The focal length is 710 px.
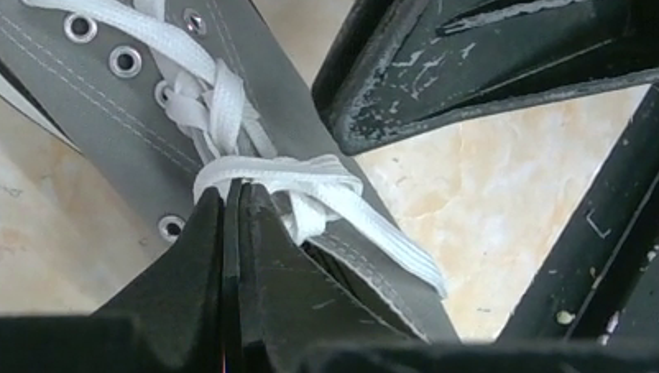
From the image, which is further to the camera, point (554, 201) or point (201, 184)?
point (554, 201)

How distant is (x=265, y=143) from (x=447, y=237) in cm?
12.3

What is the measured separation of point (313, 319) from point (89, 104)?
0.436ft

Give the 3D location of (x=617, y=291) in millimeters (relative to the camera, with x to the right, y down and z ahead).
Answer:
(124, 45, 334)

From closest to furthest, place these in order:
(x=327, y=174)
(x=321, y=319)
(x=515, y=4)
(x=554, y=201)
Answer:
1. (x=321, y=319)
2. (x=515, y=4)
3. (x=327, y=174)
4. (x=554, y=201)

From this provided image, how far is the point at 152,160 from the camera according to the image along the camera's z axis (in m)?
0.200

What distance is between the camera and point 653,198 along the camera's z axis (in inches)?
13.87

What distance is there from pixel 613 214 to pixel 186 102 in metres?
0.238

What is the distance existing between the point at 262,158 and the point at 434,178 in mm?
117

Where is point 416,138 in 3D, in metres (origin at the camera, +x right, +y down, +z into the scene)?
(0.034, -0.020, 0.289)

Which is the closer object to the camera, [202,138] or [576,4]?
[576,4]

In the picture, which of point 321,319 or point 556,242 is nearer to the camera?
point 321,319

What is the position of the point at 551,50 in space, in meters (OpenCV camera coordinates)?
(0.052, -0.032, 0.172)

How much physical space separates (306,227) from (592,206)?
0.654 ft

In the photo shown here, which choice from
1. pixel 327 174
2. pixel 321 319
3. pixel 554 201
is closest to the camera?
pixel 321 319

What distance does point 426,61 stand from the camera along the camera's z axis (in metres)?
0.165

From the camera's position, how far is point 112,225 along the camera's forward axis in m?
0.235

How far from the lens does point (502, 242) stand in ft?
0.998

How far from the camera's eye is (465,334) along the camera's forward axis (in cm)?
29.4

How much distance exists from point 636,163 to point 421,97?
0.729 feet

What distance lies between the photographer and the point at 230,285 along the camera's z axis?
0.309 feet

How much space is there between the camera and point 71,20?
18.8 cm

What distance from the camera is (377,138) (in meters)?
0.173
